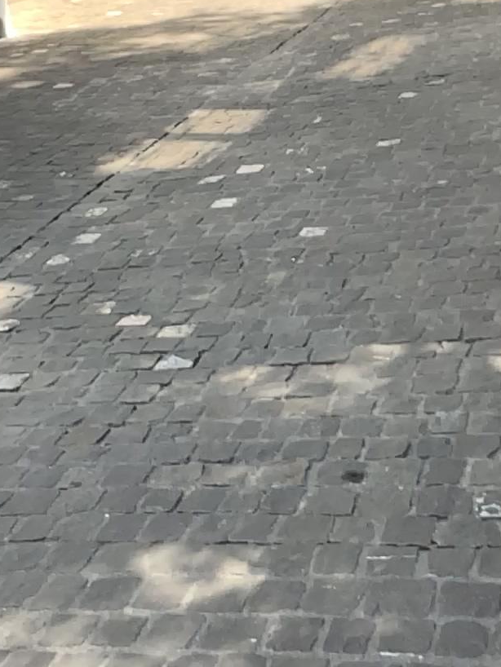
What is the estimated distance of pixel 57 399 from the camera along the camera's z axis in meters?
3.42

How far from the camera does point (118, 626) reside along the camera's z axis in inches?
95.0

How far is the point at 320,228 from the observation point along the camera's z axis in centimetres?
438

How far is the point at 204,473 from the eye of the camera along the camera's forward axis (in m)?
2.91

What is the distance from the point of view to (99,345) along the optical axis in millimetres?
3740

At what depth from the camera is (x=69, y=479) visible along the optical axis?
299cm

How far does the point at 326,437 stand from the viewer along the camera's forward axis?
9.74 feet

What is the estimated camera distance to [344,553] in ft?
8.25
